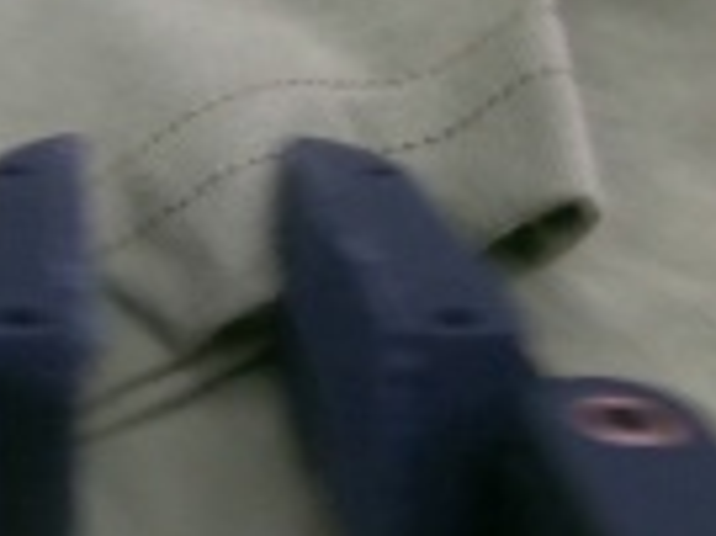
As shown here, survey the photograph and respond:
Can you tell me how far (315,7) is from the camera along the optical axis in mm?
99

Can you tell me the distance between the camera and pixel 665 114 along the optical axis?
13.2 cm

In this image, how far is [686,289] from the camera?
0.125m

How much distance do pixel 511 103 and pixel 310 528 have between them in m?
0.041

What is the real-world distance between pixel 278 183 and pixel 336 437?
0.022 m

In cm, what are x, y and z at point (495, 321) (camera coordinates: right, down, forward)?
(0.8, 0.3, 7.6)

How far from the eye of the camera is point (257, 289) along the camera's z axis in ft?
0.302

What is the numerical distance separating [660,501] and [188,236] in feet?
0.135

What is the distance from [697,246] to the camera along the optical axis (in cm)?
12.7

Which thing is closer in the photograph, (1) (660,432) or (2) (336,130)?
(1) (660,432)

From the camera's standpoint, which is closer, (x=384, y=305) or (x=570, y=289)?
(x=384, y=305)

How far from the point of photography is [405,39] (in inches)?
3.92

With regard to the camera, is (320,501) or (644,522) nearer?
(644,522)

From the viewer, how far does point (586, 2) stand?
5.24 inches

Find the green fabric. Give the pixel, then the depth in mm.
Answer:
(395, 61), 99 mm

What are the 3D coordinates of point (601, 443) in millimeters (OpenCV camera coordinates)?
(13, 10, 71)

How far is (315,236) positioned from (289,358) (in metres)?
0.015

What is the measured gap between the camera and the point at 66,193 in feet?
0.278
